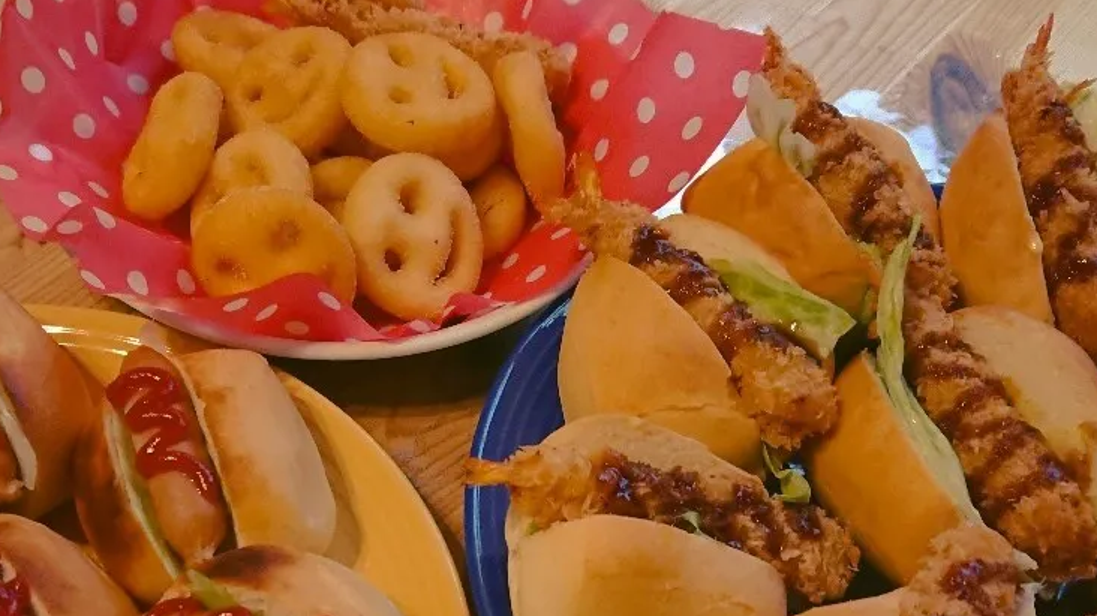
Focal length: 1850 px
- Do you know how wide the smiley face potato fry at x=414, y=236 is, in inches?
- 2.0 inches or so.
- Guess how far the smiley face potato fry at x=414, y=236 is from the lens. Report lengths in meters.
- The camera is 0.564 meters from the smiley face potato fry at x=414, y=236.
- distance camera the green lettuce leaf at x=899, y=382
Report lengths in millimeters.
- It's about 481 millimeters away.
